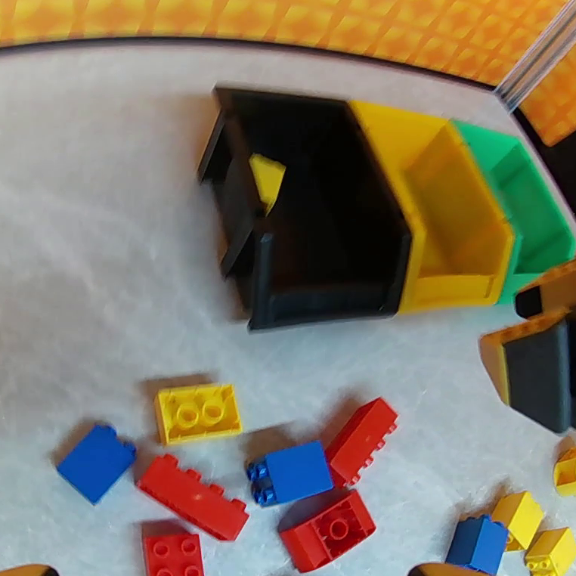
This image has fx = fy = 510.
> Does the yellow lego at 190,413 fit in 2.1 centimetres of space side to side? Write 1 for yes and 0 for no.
0
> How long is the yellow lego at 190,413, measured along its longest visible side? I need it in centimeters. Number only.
5.1
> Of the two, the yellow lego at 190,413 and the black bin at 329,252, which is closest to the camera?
yellow lego
